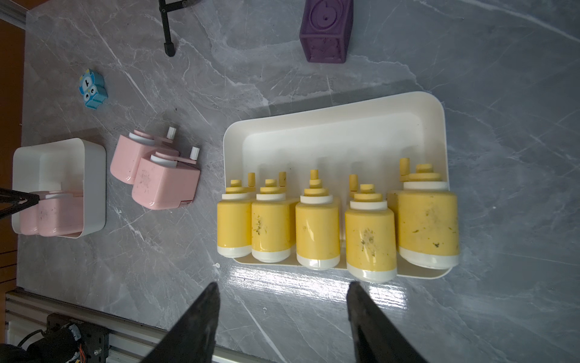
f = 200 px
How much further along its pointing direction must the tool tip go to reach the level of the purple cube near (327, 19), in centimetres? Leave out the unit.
23.2
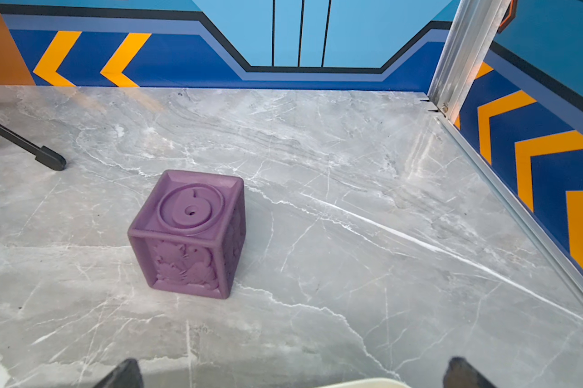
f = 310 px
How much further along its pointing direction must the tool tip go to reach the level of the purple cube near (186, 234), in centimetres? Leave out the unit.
8.6
